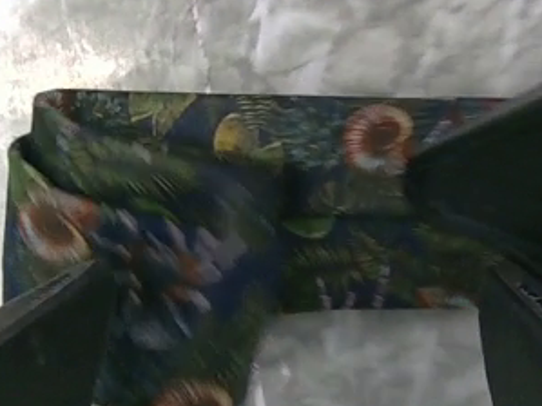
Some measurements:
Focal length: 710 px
<question>Could you check if the surface at [348, 238] is closer to the camera than 0.08 meters? (yes/no)</question>
<answer>No.</answer>
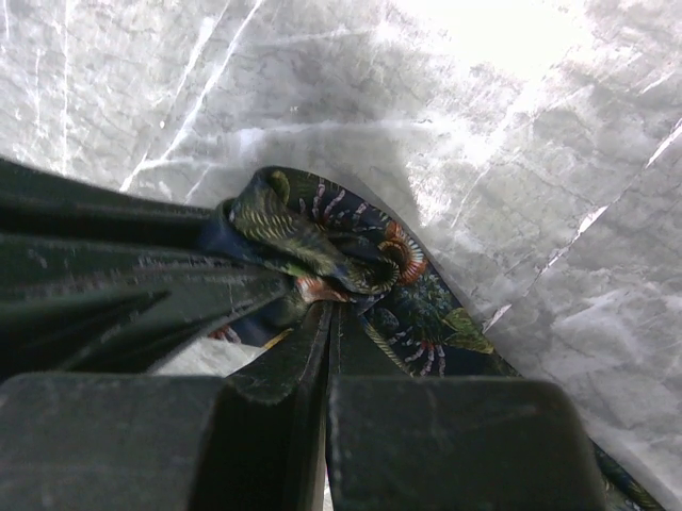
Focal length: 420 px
<question>Could you check if the surface at [658, 335] is closer to the camera than 0.064 meters? (yes/no)</question>
<answer>No.</answer>
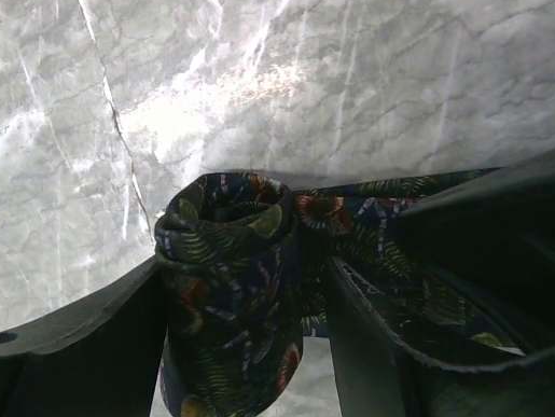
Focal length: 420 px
<question>Could you check if the surface at [260, 149] is closer to the camera than 0.4 meters? (yes/no)</question>
<answer>Yes.</answer>
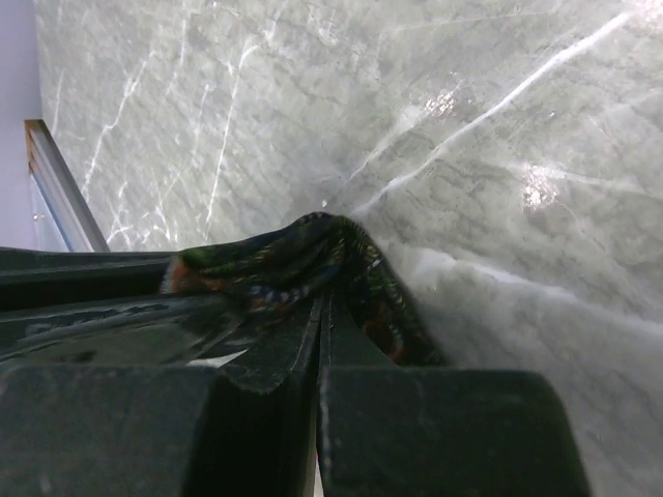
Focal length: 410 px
<question>Could you check if the surface at [113, 191] is closer to the camera than 0.2 meters? (yes/no)</question>
<answer>No.</answer>
